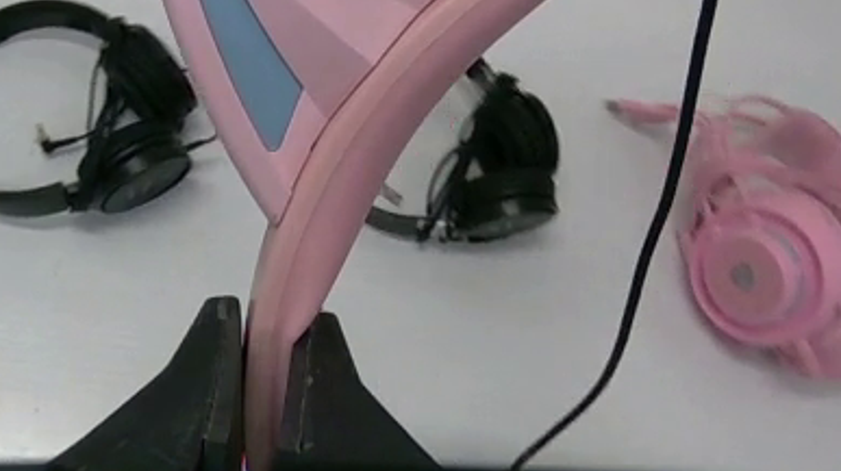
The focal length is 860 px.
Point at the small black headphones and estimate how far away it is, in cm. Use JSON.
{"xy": [492, 189], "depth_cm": 55.0}
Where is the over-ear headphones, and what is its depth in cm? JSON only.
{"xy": [796, 274], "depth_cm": 53.6}
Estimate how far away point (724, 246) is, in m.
0.572
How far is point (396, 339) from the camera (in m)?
0.564
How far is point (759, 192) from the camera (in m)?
0.570
